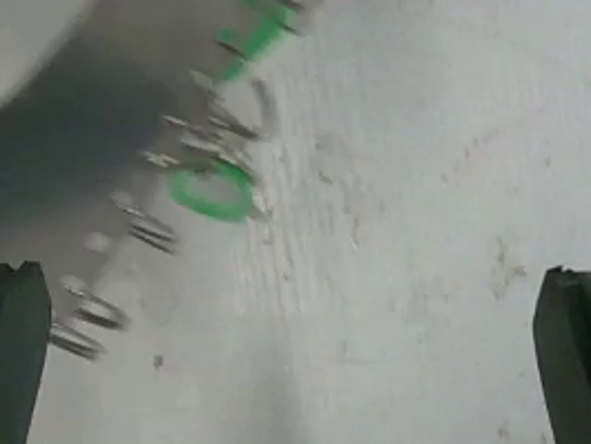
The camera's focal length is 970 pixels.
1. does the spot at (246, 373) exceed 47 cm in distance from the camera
no
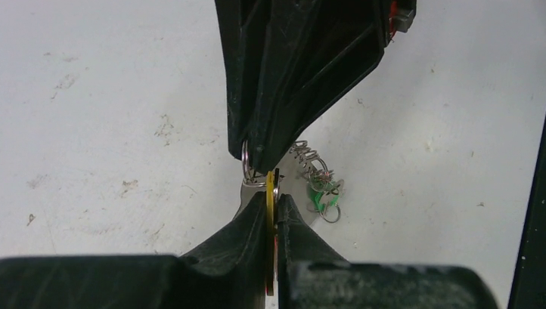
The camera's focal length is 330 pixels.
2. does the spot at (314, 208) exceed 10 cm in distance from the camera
yes
